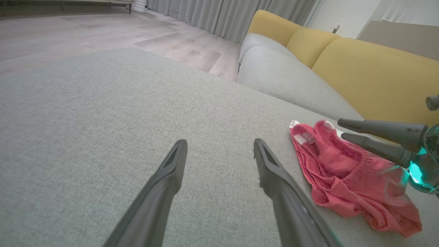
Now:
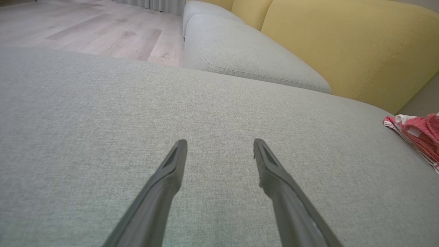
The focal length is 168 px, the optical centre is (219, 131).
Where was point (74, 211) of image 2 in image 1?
[200, 141]
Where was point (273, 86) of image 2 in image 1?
[315, 114]
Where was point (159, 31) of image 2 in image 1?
[219, 54]
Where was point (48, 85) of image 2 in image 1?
[174, 79]
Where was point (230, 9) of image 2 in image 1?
[286, 45]
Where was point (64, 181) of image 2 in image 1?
[194, 127]
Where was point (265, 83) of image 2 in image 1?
[309, 110]
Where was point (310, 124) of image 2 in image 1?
hidden
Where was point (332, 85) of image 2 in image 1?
hidden
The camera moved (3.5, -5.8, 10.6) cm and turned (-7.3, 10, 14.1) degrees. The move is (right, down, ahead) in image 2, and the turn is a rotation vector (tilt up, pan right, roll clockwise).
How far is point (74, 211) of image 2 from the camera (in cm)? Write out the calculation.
Same point in image 1: (200, 141)
Lens distortion: too large to triangulate
Depth by eye ≈ 10.8 cm
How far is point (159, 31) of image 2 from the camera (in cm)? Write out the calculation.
Same point in image 1: (219, 54)
Lens distortion: small
With the camera's turn undone = (219, 54) rotated by (7.3, -10, -14.1) degrees = (165, 30)
Disparity in x = 165 − 159 = 6 px, too small to triangulate
Depth by eye ≈ 187.6 cm
